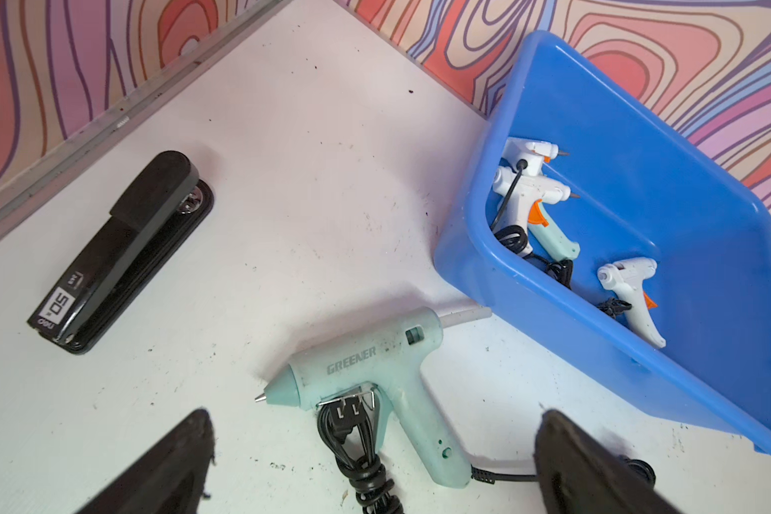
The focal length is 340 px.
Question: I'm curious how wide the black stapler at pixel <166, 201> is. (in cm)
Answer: Approximately 5.1cm

